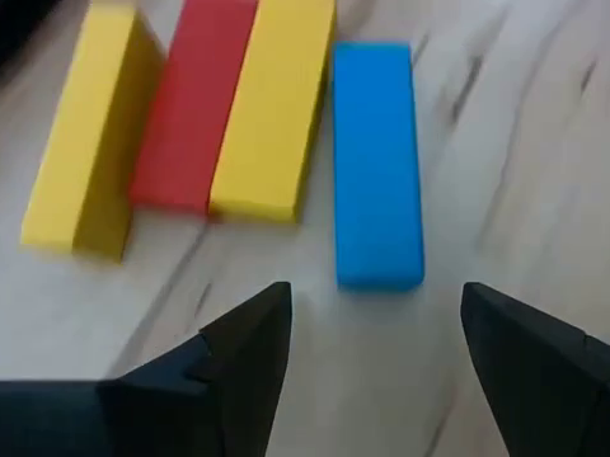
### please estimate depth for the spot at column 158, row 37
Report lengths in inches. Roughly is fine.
6 inches

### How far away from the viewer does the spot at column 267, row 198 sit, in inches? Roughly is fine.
4 inches

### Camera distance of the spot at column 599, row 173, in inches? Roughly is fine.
5 inches

